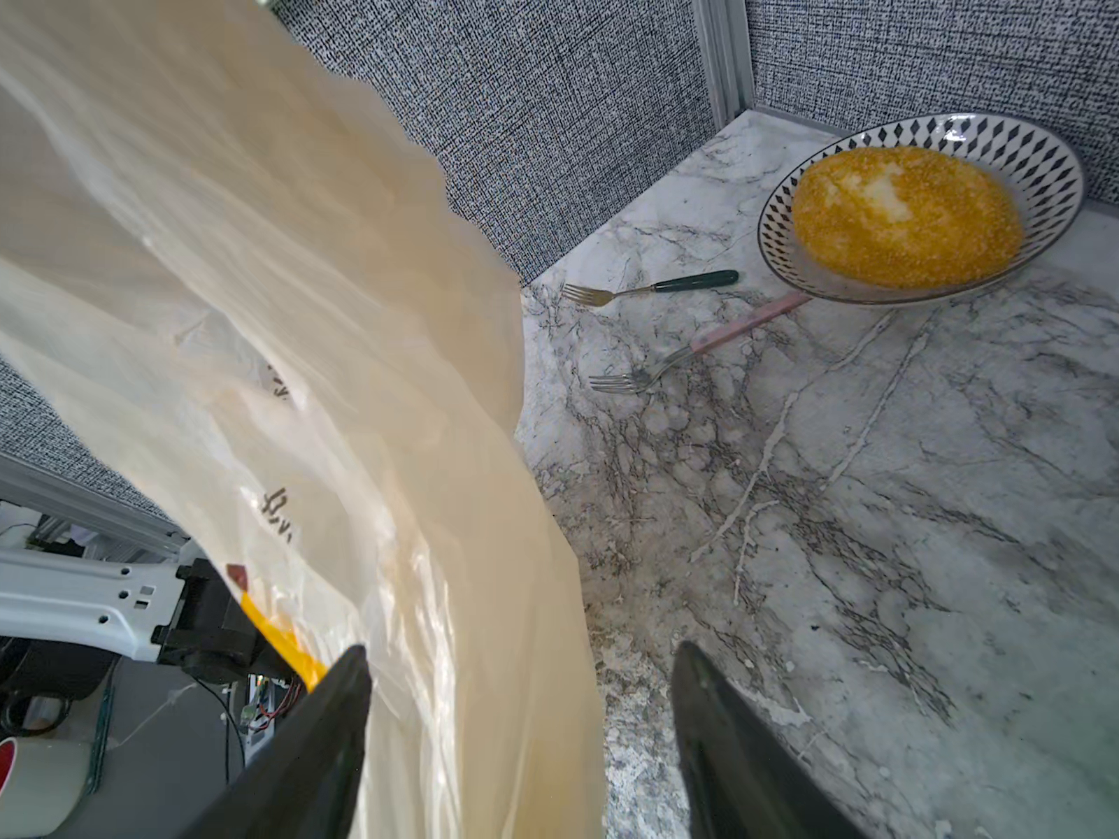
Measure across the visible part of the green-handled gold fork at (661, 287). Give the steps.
Physical size ≈ 20.5 cm
Edge pixels: (563, 297), (737, 281)
Size in the image = sqrt((737 - 563)^2 + (297 - 281)^2) = 175 px
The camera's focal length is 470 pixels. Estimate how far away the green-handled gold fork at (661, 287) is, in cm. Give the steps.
Distance from the camera = focal length * physical size / size in the image = 470 * 20.5 / 175 = 55.1 cm
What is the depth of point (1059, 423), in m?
0.305
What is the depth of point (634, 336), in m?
0.522
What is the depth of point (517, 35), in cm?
53.3
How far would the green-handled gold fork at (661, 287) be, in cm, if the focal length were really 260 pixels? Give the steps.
Distance from the camera = focal length * physical size / size in the image = 260 * 20.5 / 175 = 30.5 cm
